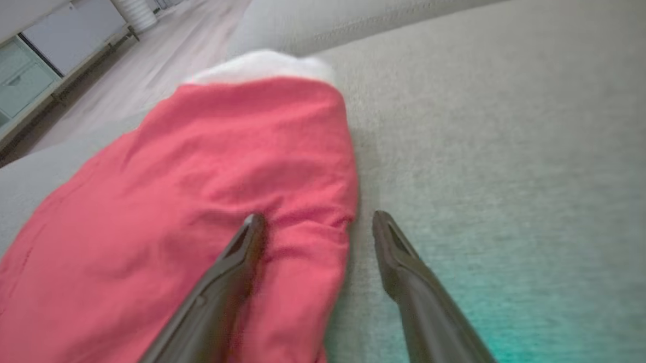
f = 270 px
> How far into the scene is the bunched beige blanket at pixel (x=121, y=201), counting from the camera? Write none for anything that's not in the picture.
none
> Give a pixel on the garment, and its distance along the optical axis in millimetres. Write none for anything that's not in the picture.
(x=210, y=188), 105 mm
